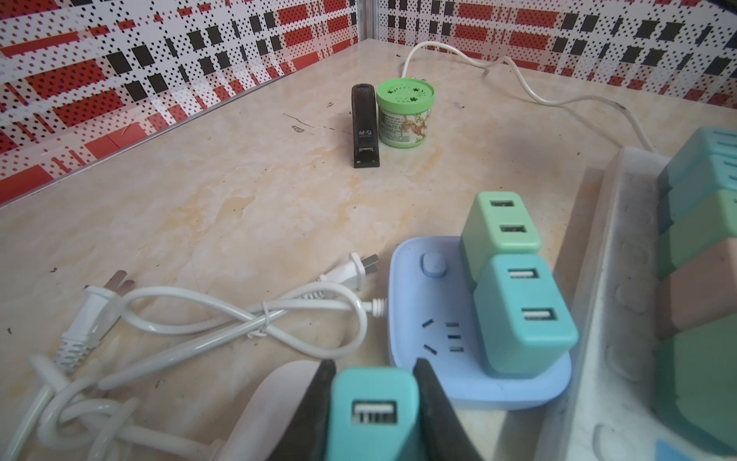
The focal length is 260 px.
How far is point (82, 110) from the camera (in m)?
0.331
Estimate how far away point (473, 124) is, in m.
0.351
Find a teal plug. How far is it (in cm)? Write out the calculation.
Position in the image: (374, 396)
Edges: (329, 414), (418, 414)
Apparent size = 418 - 329 = 89 px
Real size ≈ 2.4 cm
Distance = focal length · real size / apparent size = 260 · 2.4 / 89 = 7.0 cm
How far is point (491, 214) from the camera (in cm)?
14.1
